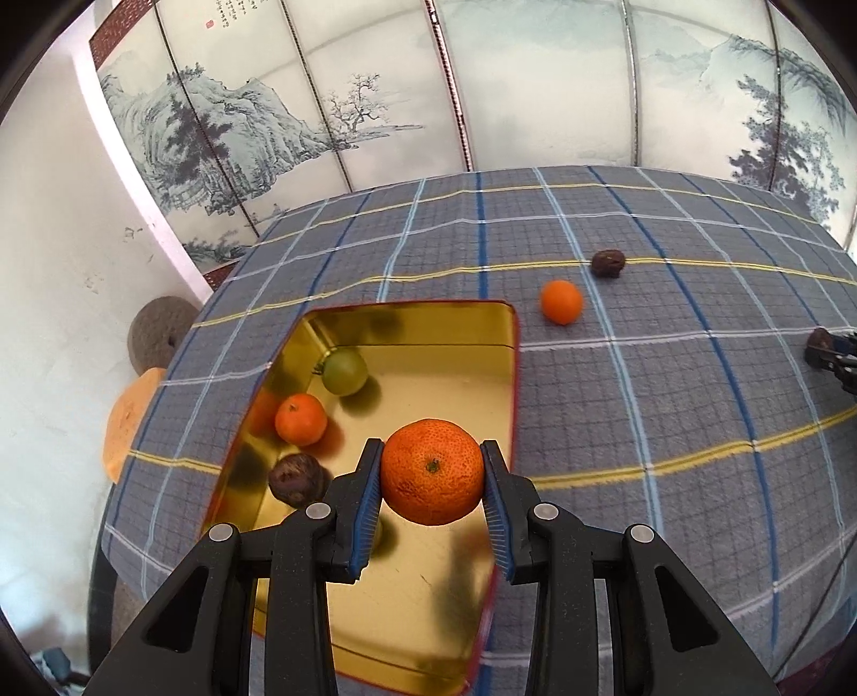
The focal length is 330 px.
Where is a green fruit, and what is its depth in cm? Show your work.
Pixel: (346, 372)
Endpoints: (332, 349), (355, 394)
Apparent size = sqrt((355 - 332)^2 + (394 - 349)^2) = 51 px
True size: about 3.8 cm
Depth = focal length * true size / apparent size = 330 * 3.8 / 51 = 24.6 cm
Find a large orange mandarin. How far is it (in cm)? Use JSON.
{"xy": [431, 471], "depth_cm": 9.1}
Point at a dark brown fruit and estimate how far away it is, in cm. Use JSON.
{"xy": [296, 479], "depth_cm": 19.3}
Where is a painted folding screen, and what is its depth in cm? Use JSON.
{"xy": [482, 97], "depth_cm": 63.0}
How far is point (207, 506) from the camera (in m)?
0.21
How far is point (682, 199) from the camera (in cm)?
36.0
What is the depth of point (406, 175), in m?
0.92
